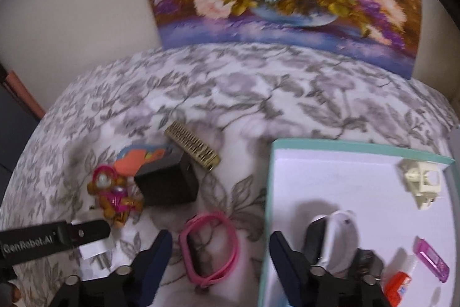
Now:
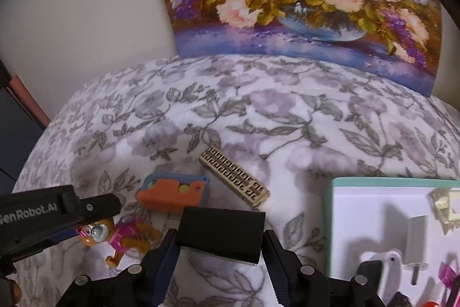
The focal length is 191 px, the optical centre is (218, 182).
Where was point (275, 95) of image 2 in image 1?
[237, 77]
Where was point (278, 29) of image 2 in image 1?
[251, 18]
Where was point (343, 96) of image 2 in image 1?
[307, 75]
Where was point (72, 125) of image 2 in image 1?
[66, 114]
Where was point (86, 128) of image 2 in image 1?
[77, 115]
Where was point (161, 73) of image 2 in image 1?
[145, 64]
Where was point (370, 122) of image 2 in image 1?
[333, 98]
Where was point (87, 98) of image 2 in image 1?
[80, 89]
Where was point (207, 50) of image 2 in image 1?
[187, 40]
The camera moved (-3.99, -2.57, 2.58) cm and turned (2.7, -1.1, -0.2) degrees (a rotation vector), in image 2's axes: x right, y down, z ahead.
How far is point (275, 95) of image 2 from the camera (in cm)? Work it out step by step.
Same point in image 1: (237, 77)
Lens distortion: too large to triangulate
Estimated depth ≈ 22.0 cm
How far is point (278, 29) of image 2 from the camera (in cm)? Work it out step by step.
Same point in image 1: (251, 18)
Lens distortion: too large to triangulate
Estimated depth ≈ 25.1 cm
